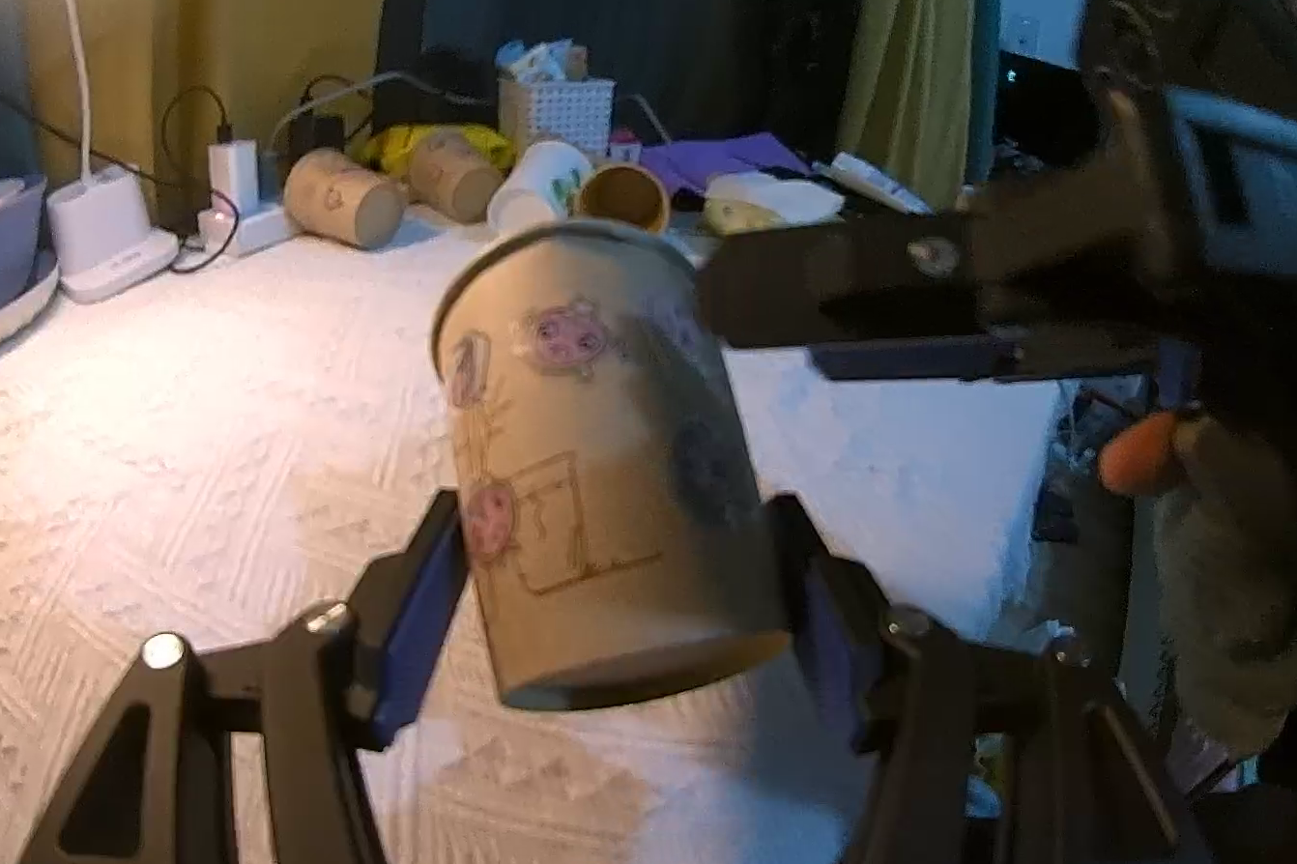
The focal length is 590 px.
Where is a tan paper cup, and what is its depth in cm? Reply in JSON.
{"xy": [615, 524], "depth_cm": 8.9}
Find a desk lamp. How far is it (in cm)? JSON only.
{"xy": [110, 248], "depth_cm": 33.3}
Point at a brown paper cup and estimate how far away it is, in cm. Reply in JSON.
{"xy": [340, 201], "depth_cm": 39.5}
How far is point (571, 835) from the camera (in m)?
0.108
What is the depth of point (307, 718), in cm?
5.5
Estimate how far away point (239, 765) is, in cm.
10.3
